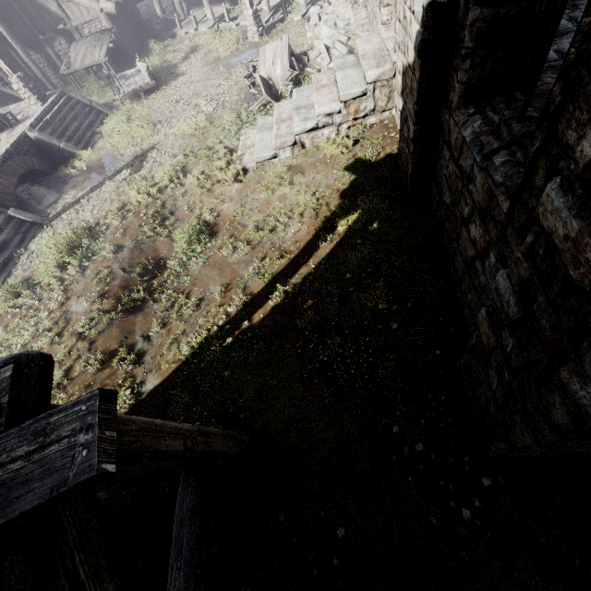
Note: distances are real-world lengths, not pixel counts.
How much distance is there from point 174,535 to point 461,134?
19.3ft

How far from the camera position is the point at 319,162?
870cm

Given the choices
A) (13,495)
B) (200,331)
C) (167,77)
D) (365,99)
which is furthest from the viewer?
(167,77)

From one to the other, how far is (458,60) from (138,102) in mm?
17140

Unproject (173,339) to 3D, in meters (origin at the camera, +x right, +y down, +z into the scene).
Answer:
(-2.97, 1.06, 7.17)

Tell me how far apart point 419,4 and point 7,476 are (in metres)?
6.34

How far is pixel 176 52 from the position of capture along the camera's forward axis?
1866 centimetres

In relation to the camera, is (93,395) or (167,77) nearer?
(93,395)

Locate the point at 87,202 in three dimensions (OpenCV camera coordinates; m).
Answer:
(-7.81, -3.48, 11.08)

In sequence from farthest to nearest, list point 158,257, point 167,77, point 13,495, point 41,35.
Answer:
point 41,35 > point 167,77 > point 158,257 > point 13,495

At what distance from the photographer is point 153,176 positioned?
35.9 feet

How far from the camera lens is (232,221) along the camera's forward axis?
9203mm

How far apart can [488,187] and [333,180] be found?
16.3 ft

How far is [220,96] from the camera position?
43.5 feet

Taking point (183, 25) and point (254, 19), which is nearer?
point (254, 19)

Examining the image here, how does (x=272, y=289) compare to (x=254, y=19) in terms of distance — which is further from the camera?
(x=254, y=19)

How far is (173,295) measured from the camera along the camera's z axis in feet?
26.9

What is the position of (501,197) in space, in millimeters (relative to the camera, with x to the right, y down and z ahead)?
(2226, -1061, 3188)

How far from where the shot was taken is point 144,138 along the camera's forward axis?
1296cm

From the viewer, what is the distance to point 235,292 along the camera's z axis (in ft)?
24.4

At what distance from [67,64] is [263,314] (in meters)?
25.9

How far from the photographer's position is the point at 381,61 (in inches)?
307

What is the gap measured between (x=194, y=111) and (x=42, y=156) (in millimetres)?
6967
